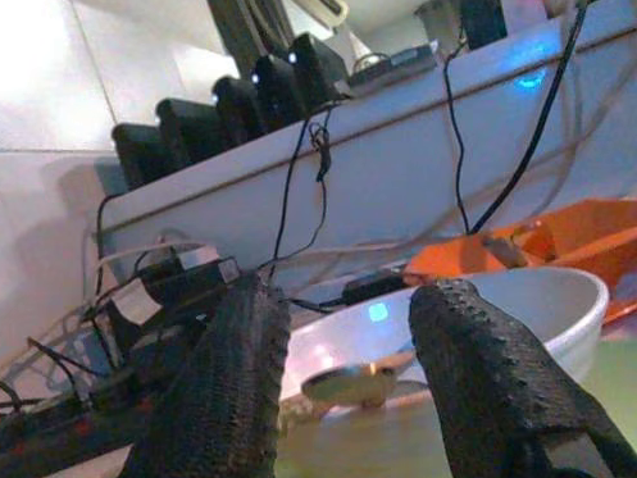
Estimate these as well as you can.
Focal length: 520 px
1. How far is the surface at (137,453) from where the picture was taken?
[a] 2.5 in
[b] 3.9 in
[a] 2.5 in
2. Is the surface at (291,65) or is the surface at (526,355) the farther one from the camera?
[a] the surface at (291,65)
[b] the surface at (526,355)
[a] the surface at (291,65)
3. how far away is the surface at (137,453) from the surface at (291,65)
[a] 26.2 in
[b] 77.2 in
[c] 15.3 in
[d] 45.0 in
[a] 26.2 in
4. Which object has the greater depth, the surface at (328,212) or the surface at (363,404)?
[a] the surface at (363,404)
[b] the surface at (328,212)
[b] the surface at (328,212)
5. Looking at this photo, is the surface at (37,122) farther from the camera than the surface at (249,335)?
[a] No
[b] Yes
[b] Yes
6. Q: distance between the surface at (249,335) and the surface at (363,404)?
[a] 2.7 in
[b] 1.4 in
[a] 2.7 in
